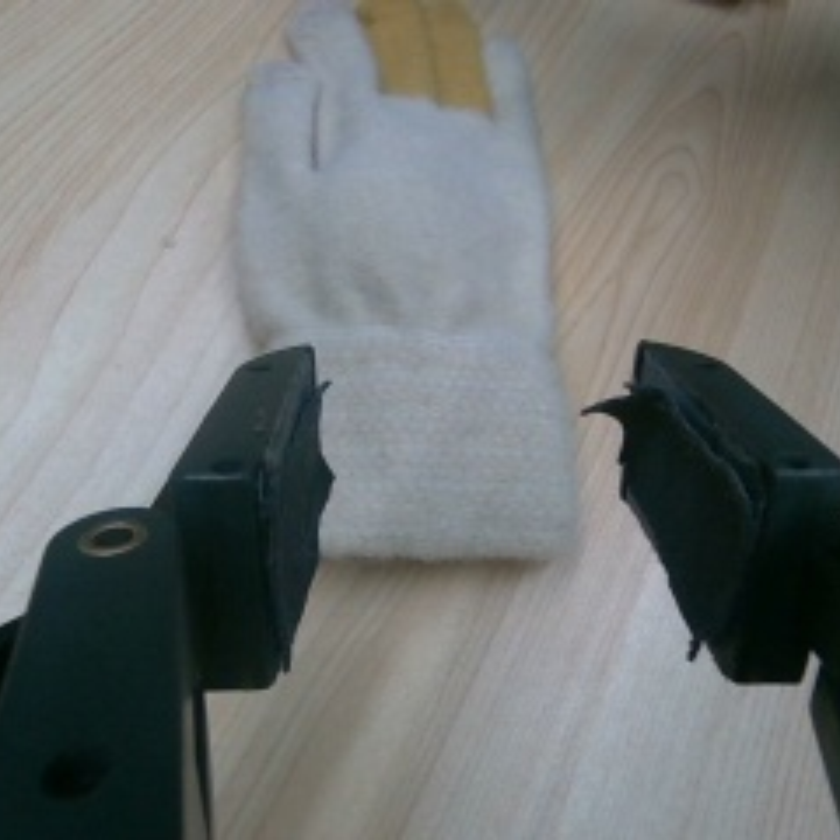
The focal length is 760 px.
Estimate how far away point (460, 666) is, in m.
0.17
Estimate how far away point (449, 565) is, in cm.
17.8
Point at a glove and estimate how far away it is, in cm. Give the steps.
Position in the image: (393, 225)
Opposite edges: (244, 299), (547, 269)
Span in pixels = √((547 - 244)² + (299 - 269)²) = 304 px
True span ≈ 8.4 cm
Distance from the camera = focal length · true span / span in pixels = 760 · 8.4 / 304 = 21.0 cm
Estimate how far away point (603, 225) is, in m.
0.24
